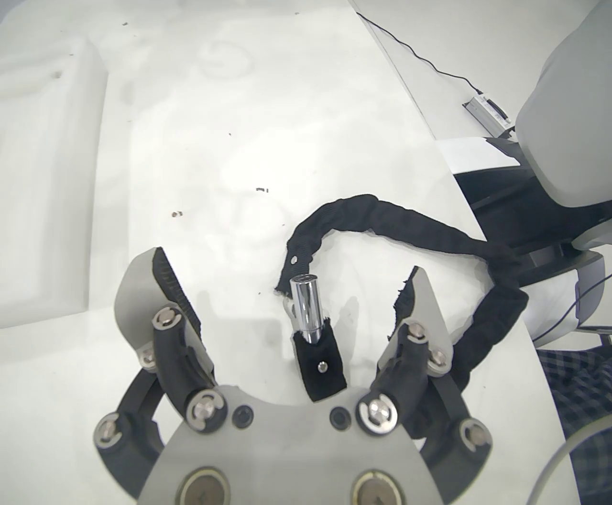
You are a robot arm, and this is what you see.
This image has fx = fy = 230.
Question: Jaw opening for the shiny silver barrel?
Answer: 1.7 cm

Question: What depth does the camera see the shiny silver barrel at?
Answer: 14.5 cm

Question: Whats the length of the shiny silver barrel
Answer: 4.6 cm

